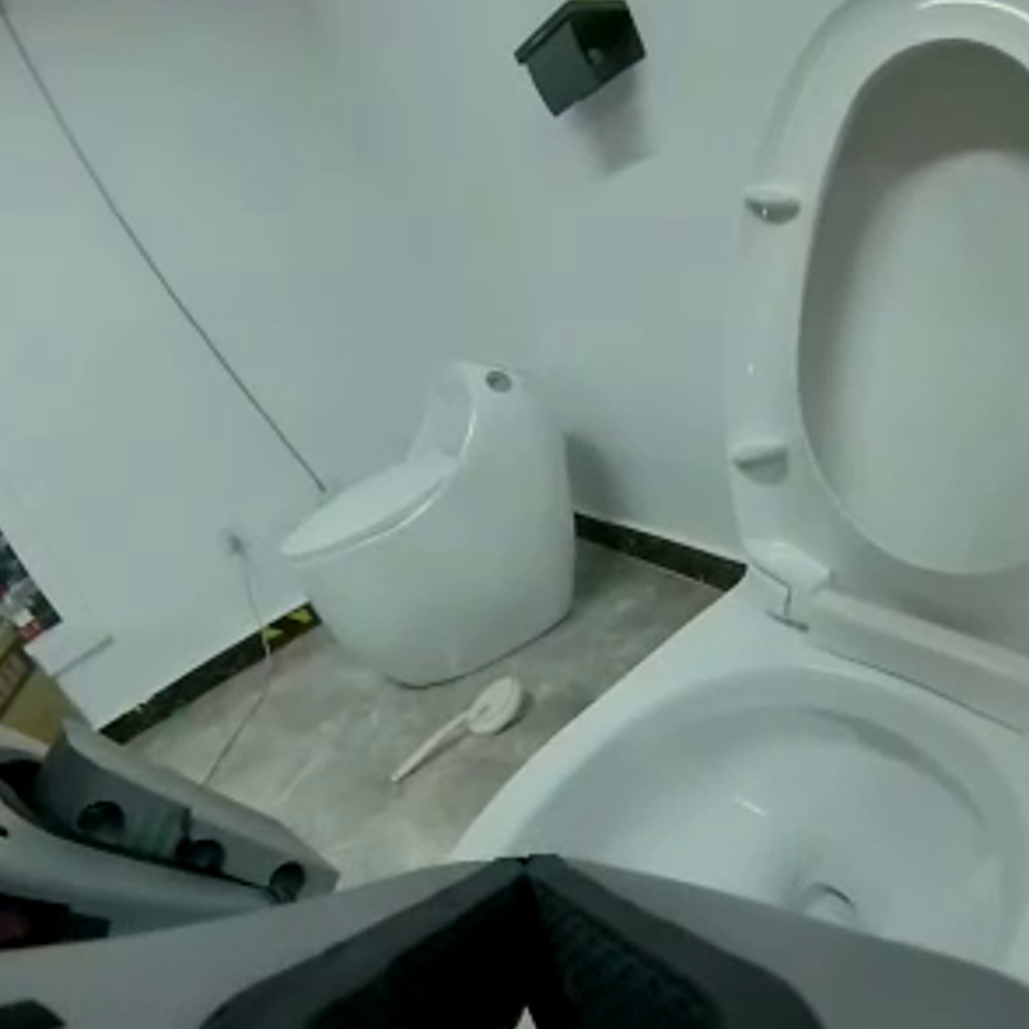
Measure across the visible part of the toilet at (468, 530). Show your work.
Real span: about 66.8 cm
Edges: (353, 654), (559, 434)
Apparent span = sqrt((559 - 353)^2 + (654 - 434)^2) = 301 px
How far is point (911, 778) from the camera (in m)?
0.36
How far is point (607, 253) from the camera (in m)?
0.91
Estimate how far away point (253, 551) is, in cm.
165.3
